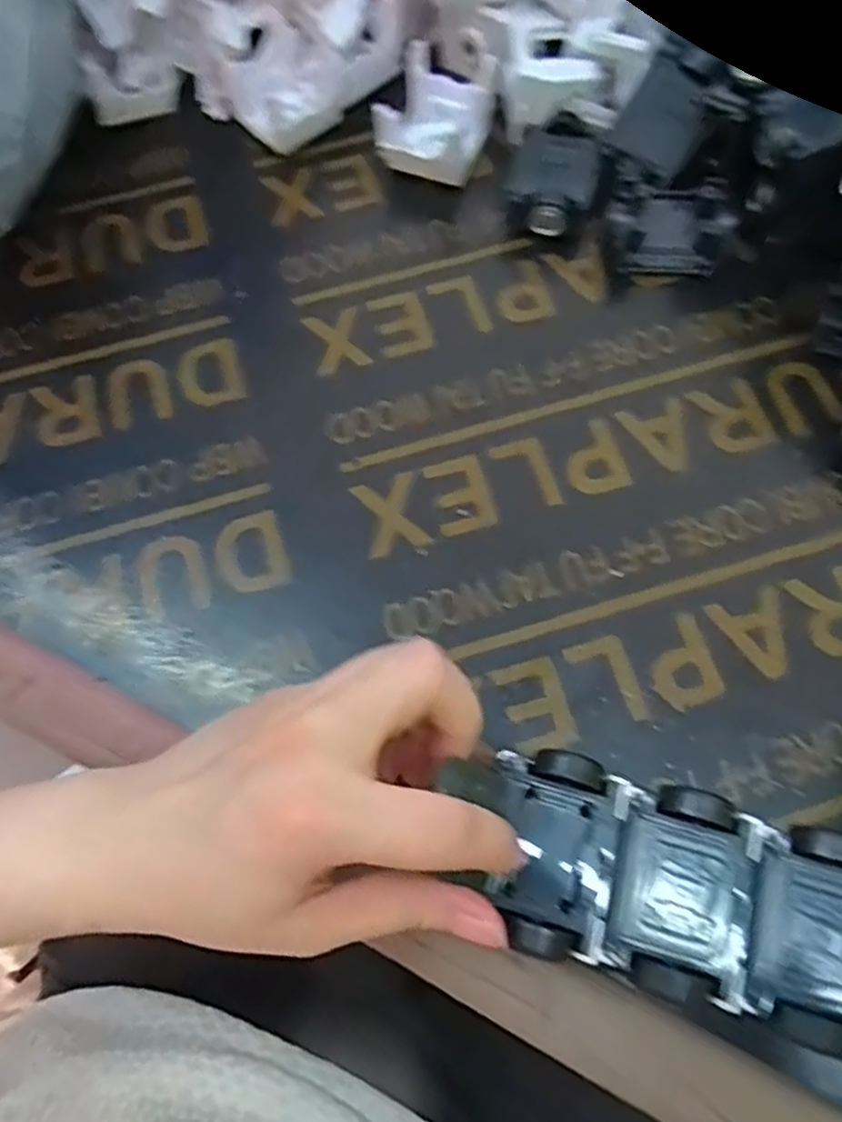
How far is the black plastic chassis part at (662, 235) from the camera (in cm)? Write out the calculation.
Edge pixels: (602, 228), (736, 228)
Actual size: about 6.8 cm
Size in pixels = 736 - 602 = 134 px
Focal length: about 730 px
Distance = focal length * actual size / size in pixels = 730 * 6.8 / 134 = 37.0 cm
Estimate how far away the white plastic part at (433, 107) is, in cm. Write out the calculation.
Edge pixels: (427, 42), (427, 180)
Actual size: about 7.4 cm
Size in pixels = 180 - 42 = 138 px
Distance = focal length * actual size / size in pixels = 730 * 7.4 / 138 = 39.1 cm
